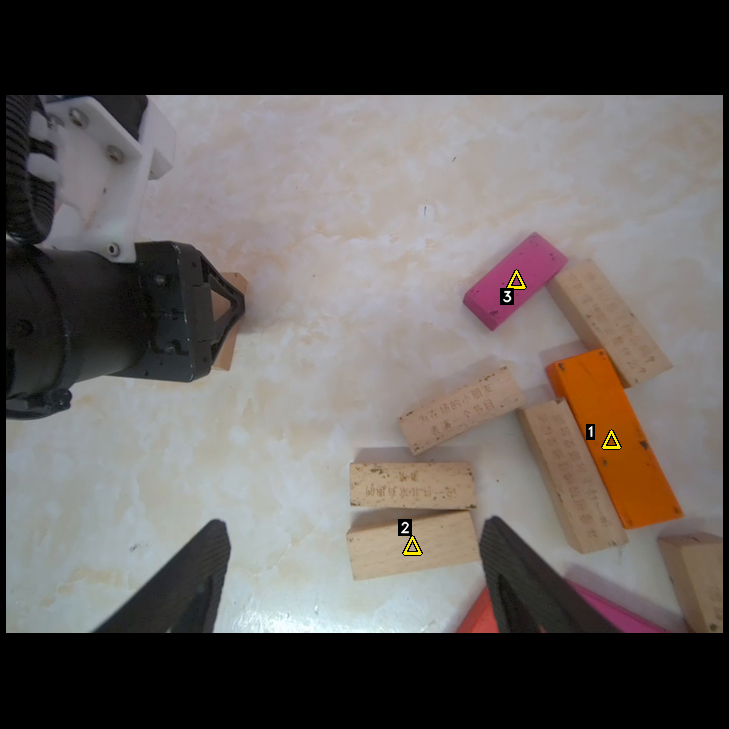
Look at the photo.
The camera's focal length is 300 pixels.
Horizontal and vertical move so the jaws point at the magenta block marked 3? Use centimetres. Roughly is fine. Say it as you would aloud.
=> right by eleven centimetres, then up by five centimetres
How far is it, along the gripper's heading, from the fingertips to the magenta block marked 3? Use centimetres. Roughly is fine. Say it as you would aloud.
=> fourteen centimetres
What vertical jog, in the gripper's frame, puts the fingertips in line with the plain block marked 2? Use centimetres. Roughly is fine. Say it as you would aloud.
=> down by eight centimetres
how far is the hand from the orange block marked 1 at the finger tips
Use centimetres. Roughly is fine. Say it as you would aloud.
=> sixteen centimetres
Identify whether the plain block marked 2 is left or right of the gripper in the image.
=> right
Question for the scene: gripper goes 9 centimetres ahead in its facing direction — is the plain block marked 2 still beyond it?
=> no
